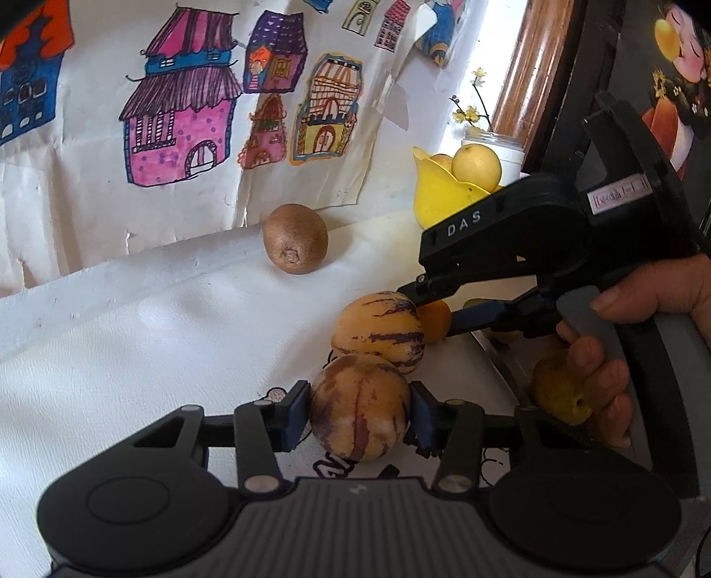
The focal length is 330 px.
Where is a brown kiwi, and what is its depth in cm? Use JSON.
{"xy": [294, 235], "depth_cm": 23.6}
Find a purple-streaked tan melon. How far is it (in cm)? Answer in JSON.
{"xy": [359, 416], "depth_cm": 12.3}
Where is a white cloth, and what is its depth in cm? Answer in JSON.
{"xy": [243, 330], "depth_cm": 19.7}
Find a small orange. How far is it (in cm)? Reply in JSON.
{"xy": [435, 315], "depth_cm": 22.5}
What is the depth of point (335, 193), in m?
0.328
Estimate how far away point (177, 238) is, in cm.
18.5
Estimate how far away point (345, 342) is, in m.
0.175
